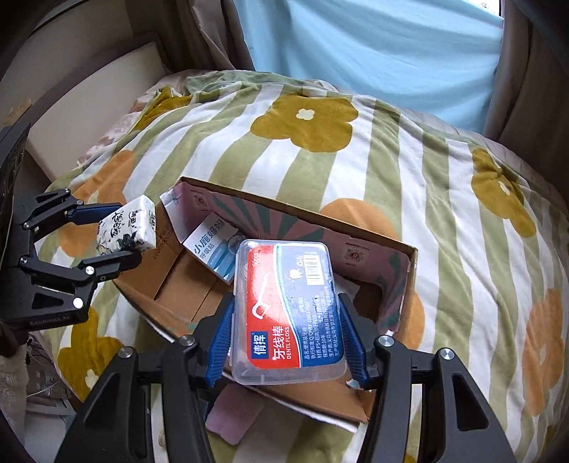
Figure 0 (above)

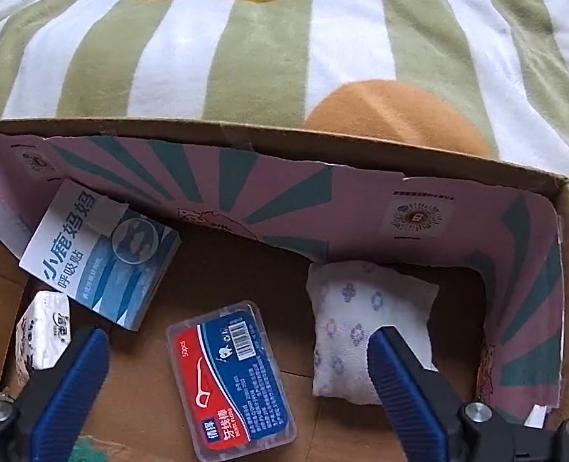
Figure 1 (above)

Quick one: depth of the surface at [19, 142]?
192 millimetres

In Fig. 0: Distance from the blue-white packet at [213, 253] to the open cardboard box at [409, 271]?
237 millimetres

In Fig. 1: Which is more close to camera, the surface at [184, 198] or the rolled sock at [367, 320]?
the rolled sock at [367, 320]

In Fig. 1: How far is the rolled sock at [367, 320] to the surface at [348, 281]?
21 millimetres

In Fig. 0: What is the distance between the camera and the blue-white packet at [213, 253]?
285 millimetres

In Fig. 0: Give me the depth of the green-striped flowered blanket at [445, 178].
376 millimetres

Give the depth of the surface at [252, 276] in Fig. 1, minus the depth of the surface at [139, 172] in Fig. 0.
-157 millimetres

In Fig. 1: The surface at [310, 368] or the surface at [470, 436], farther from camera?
the surface at [310, 368]

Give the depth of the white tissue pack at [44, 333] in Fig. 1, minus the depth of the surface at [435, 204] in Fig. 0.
-179 millimetres

